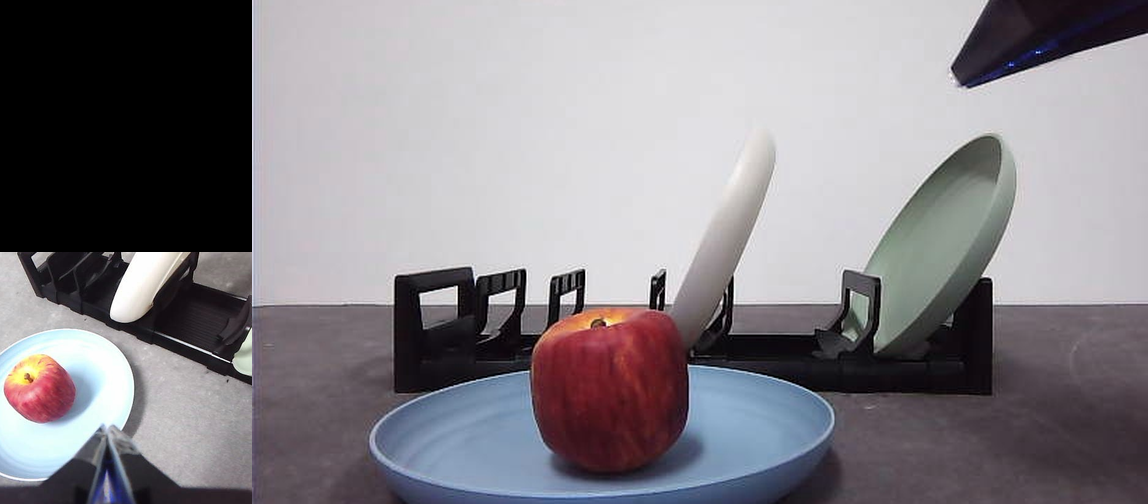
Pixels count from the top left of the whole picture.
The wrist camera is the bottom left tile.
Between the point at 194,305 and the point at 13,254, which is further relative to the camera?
the point at 13,254

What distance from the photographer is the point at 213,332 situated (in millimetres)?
369

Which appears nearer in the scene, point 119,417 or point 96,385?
point 119,417

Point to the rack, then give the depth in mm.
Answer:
(189, 313), 389 mm

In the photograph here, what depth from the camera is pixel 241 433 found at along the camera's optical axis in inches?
11.73

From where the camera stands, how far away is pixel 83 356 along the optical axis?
369 mm

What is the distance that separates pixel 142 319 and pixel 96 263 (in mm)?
128

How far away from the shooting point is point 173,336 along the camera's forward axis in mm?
366

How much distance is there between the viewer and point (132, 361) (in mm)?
363

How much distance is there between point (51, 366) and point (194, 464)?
0.580ft

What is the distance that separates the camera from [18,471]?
0.917 feet

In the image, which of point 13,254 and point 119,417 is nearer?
point 119,417

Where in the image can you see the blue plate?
(96, 377)

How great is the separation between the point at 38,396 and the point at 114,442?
0.181 m

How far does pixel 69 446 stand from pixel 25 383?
3.33 inches

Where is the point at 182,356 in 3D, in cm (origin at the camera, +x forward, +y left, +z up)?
(35.7, -7.1, 2.7)

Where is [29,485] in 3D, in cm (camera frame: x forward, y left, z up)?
(28.6, 10.2, -11.3)

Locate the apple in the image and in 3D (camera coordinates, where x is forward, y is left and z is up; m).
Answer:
(39, 388), at (0.271, 0.086, -0.011)

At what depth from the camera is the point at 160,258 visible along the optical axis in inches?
9.51

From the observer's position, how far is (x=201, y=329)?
373mm
